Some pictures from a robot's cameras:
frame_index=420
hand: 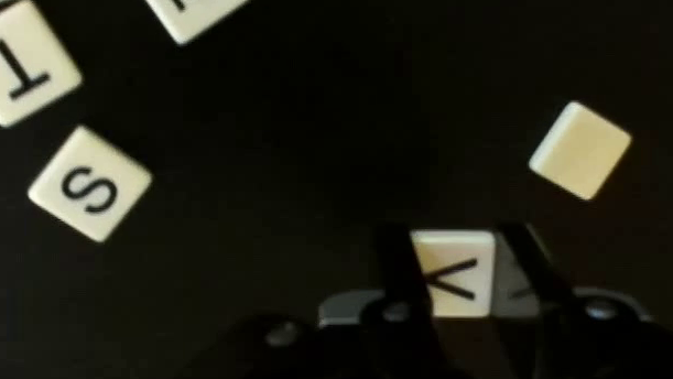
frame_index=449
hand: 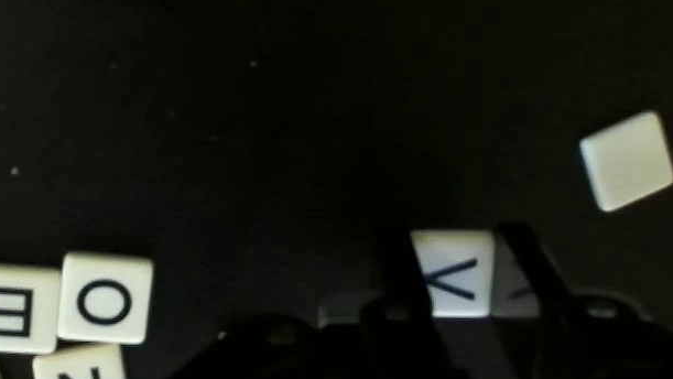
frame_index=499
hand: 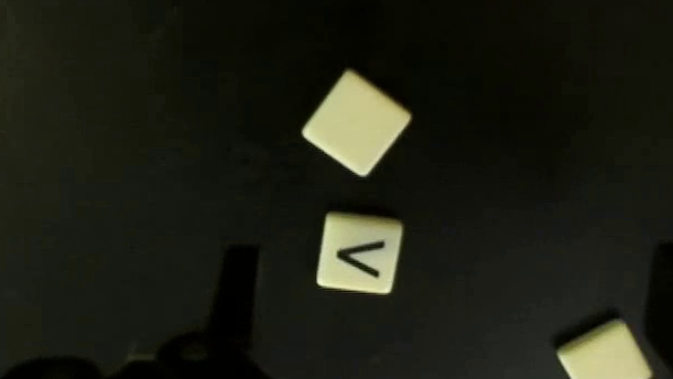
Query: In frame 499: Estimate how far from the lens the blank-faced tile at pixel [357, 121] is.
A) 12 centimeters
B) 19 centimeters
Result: B
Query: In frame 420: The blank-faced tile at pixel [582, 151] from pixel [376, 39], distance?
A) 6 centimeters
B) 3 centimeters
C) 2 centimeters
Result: A
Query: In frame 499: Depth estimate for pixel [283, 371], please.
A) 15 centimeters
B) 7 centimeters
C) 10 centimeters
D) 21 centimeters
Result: D
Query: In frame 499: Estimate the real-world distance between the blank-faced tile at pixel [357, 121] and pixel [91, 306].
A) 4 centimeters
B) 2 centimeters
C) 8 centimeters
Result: C
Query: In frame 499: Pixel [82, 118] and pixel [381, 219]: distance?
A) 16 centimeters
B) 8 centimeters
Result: B
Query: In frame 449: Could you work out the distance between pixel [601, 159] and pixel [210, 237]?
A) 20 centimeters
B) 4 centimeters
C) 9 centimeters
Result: C
